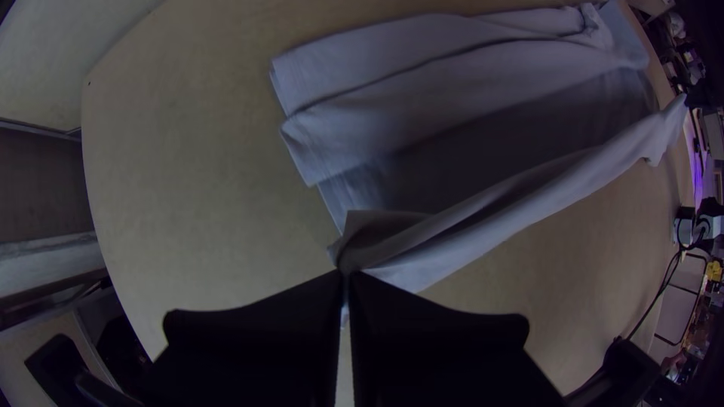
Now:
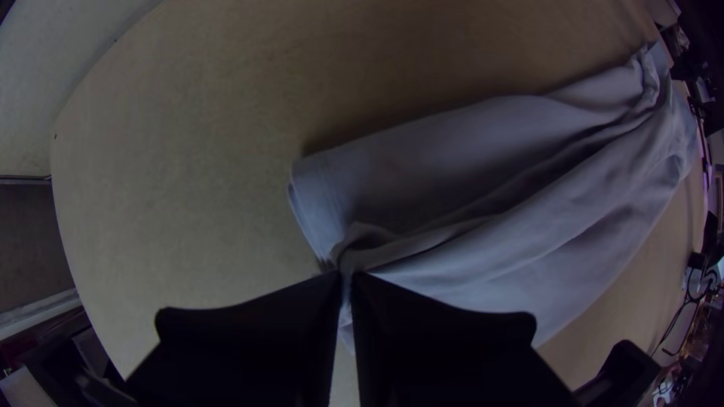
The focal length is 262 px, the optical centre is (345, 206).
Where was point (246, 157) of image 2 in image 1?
[248, 64]
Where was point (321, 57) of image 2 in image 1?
[299, 10]
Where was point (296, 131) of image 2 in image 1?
[280, 48]
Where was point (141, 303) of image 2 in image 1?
[149, 185]
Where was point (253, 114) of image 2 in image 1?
[255, 41]
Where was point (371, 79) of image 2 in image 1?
[329, 19]
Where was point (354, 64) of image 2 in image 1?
[319, 12]
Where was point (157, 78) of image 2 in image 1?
[189, 29]
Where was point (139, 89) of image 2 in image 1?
[175, 36]
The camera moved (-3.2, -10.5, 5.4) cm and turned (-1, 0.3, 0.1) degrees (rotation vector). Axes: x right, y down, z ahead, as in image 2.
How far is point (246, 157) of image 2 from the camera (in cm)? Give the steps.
Match in image 1: (248, 64)
Lens distortion: too large to triangulate
Depth by eye: about 14.7 cm
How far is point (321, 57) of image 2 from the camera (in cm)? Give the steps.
Match in image 1: (299, 10)
Lens distortion: too large to triangulate
Depth by eye: about 14.4 cm
